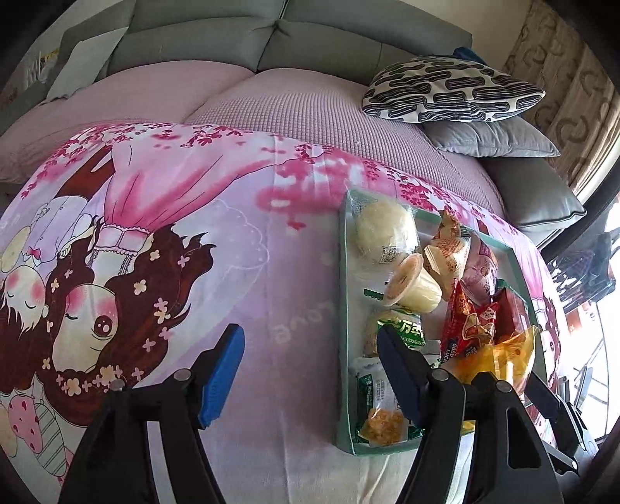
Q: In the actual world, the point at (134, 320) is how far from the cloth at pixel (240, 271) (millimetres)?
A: 97 millimeters
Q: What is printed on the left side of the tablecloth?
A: Cartoon girls with flowers in their hair
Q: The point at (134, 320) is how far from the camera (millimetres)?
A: 142 millimeters
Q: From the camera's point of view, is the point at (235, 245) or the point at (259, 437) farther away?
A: The point at (235, 245)
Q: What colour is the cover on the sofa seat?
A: Pink
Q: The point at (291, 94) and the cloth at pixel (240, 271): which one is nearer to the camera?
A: The cloth at pixel (240, 271)
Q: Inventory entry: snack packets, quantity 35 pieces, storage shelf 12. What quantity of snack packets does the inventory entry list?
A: 35 pieces
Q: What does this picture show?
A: A table with a cartoon-print tablecloth and a tray of packaged snacks stands in front of a sofa, with black gripper parts at the bottom of the view.
